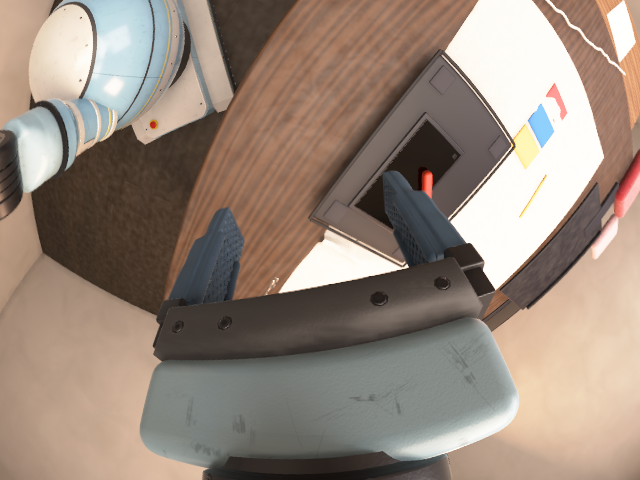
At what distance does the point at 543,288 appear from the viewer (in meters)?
0.921

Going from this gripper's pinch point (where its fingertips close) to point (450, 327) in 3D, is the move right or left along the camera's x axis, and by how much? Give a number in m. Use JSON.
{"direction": "right", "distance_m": 0.037}

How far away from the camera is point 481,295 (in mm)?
64

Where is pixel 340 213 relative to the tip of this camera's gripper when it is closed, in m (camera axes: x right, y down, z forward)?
(0.052, -0.038, 0.387)

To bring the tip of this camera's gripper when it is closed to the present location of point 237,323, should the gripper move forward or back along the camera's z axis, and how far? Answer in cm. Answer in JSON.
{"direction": "back", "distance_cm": 8.8}

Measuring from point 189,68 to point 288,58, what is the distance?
663 millimetres

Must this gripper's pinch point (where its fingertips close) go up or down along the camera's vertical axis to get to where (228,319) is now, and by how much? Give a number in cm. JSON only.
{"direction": "down", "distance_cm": 4.3}

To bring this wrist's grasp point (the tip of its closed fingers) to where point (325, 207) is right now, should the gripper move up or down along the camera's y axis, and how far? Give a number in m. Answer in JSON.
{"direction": "up", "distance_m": 0.050}

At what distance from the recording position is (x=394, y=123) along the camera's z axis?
424mm

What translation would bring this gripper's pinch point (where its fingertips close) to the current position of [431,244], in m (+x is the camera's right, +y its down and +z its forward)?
(0.049, 0.022, -0.066)

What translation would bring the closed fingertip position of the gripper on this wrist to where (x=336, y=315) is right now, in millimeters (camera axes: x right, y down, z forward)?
(11, 39, -92)

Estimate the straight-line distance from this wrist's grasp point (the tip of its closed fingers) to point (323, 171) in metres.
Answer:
0.390

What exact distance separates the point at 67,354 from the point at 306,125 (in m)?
2.477

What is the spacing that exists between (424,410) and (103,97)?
74.7 centimetres

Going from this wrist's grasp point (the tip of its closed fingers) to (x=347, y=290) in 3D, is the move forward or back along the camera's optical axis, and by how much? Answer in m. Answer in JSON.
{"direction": "back", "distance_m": 0.086}

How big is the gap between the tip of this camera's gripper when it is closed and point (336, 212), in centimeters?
38.9

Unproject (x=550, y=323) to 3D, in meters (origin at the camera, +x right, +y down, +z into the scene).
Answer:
(2.087, 0.756, 1.466)

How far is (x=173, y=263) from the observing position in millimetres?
651

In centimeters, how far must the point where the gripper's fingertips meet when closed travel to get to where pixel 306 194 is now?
40.9

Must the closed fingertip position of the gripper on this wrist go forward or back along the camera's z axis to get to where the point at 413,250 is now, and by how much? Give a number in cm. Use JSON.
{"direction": "back", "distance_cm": 4.2}
